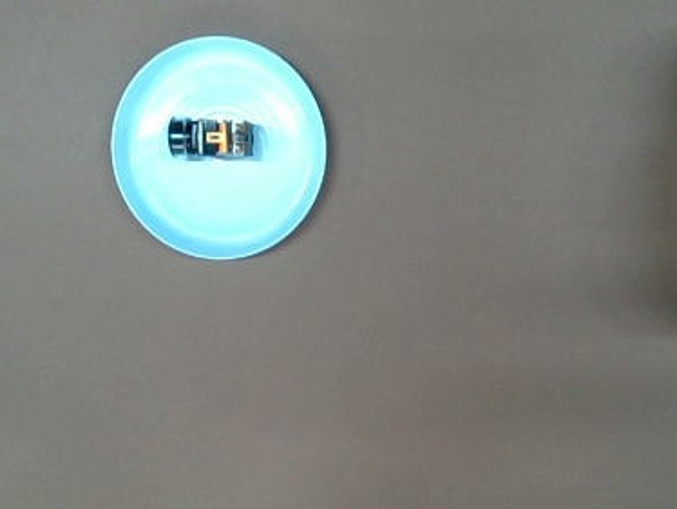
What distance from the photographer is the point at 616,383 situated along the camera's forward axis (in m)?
0.617

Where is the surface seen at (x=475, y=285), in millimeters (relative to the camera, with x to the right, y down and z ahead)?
(120, 28, 616)

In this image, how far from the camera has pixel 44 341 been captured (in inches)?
25.55

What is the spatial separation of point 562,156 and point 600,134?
3.5 cm

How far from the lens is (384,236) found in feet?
2.026

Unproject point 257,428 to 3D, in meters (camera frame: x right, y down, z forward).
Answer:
(-0.075, 0.162, 0.644)

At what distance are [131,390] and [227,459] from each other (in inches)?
4.36

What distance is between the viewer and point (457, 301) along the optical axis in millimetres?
619

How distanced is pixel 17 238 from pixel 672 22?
59.4 centimetres

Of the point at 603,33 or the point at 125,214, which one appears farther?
the point at 125,214

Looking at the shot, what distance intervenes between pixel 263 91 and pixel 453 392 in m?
0.311

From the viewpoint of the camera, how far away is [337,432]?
2.097ft

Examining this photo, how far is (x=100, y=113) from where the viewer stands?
623 mm

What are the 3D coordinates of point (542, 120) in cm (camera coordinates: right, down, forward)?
(17.1, -11.2, 59.8)

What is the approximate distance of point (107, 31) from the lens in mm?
615

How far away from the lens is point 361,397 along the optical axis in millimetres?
634

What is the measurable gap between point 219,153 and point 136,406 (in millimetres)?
252

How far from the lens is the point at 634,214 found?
60.1cm

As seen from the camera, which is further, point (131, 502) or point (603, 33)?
point (131, 502)

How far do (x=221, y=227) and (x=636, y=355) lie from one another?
38.3 cm

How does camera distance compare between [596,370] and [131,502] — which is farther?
[131,502]
